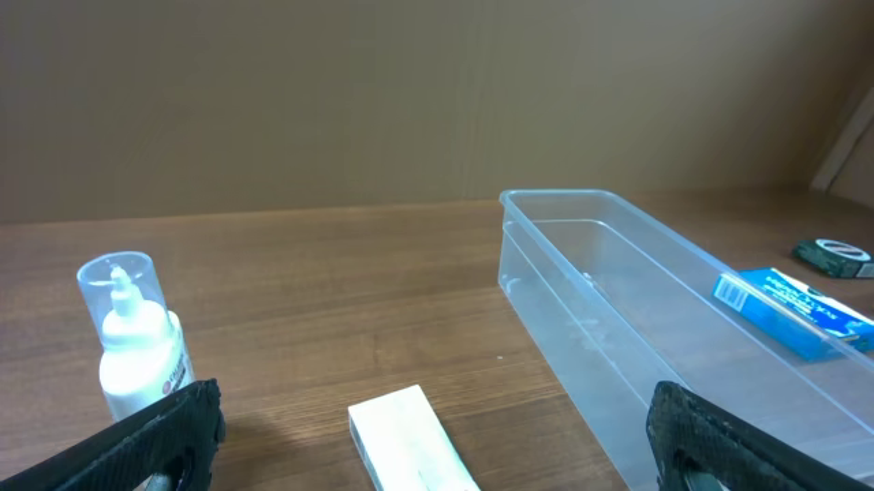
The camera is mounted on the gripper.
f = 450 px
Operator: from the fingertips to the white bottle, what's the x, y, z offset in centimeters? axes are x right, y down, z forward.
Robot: (-13.9, 2.1, 11.3)
